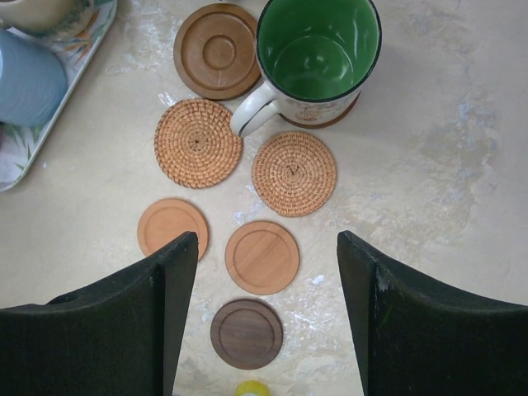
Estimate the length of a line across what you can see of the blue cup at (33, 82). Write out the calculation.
Physical size ~ 9.3 cm
Edge pixels: (33, 42), (33, 125)
Size in the image = 125 - 42 = 83 px
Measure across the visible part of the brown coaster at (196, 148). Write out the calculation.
Physical size ~ 10.8 cm
Edge pixels: (180, 101), (213, 185)
Size in the image = sqrt((213 - 180)**2 + (185 - 101)**2) = 90 px
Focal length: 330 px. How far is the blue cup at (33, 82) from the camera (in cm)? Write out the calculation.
Distance from the camera = focal length * physical size / size in the image = 330 * 9.3 / 83 = 37.0 cm
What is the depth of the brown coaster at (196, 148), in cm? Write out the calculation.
Distance from the camera = focal length * physical size / size in the image = 330 * 10.8 / 90 = 39.6 cm
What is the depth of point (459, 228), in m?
0.374
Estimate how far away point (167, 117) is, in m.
0.389
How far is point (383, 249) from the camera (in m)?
0.383
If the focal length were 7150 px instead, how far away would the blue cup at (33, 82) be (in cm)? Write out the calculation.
Distance from the camera = focal length * physical size / size in the image = 7150 * 9.3 / 83 = 801.1 cm
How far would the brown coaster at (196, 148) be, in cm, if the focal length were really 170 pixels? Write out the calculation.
Distance from the camera = focal length * physical size / size in the image = 170 * 10.8 / 90 = 20.4 cm
